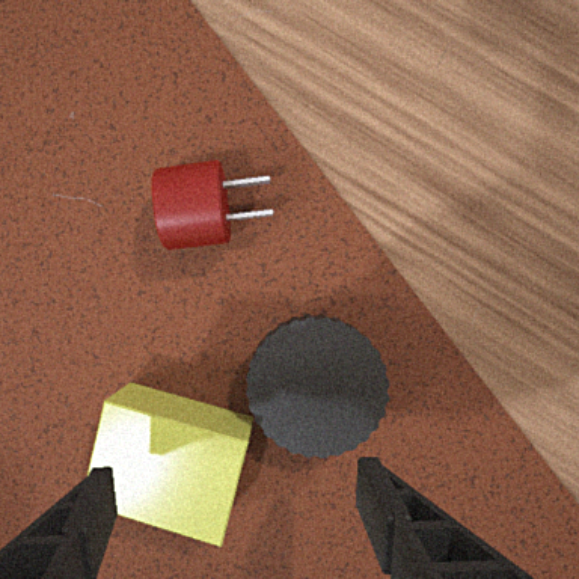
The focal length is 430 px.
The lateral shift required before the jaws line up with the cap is 0.031 m to the right.
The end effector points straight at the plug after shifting 0.014 m to the left and 0.085 m up.
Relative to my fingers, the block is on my left.
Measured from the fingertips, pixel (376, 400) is 0.061 m away.
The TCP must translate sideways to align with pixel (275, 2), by 0.018 m to the right.
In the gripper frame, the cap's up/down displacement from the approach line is 0.018 m up.
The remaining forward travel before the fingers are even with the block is 0.021 m.
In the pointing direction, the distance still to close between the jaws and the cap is 0.032 m.
